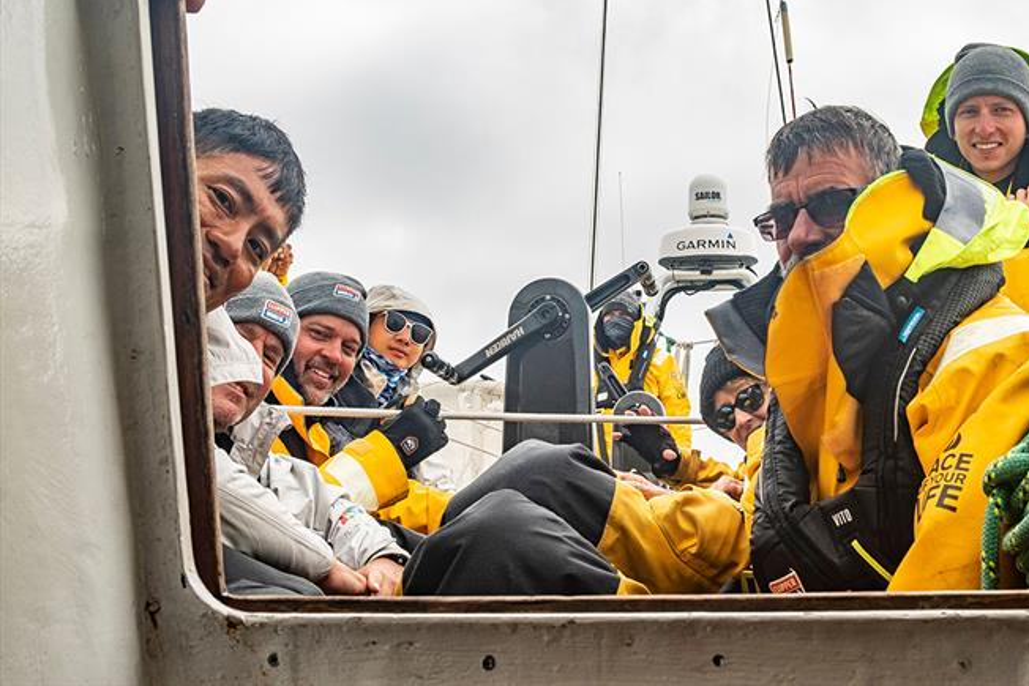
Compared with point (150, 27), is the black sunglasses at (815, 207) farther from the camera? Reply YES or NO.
YES
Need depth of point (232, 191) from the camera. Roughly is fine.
3.9 m
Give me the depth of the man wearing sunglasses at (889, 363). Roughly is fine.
3.8 m
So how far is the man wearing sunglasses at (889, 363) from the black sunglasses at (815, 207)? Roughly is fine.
0.5 m
